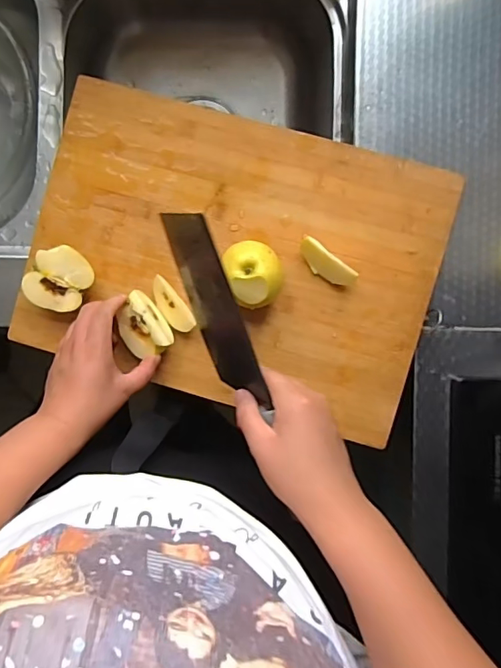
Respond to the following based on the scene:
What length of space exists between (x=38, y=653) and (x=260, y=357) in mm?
360

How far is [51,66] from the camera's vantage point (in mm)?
489

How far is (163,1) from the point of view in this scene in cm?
54.4

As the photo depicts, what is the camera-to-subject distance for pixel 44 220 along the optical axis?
1.598ft

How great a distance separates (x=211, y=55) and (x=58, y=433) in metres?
0.52

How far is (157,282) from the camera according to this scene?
493 millimetres

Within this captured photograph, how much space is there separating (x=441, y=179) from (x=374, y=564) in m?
0.36

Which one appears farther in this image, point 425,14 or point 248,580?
point 425,14

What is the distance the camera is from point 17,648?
191 millimetres

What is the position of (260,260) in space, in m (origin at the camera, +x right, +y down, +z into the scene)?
(0.007, -0.072, 0.461)

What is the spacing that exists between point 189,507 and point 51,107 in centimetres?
44.5

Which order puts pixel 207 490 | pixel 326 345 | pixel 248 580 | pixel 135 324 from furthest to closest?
pixel 326 345, pixel 135 324, pixel 207 490, pixel 248 580

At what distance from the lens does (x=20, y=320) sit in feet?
1.64

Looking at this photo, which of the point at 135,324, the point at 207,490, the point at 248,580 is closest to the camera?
the point at 248,580

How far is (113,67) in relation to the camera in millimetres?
590

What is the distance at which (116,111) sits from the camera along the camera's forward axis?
47.5cm

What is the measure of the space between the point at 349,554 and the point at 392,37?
1.604 ft

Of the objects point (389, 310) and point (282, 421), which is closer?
point (282, 421)

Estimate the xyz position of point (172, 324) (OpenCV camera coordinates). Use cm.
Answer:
(-8.4, -1.2, 50.3)

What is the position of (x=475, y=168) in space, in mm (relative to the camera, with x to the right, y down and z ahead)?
(230, -177, 532)

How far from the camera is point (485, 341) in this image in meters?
0.56

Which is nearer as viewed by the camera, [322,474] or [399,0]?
[322,474]
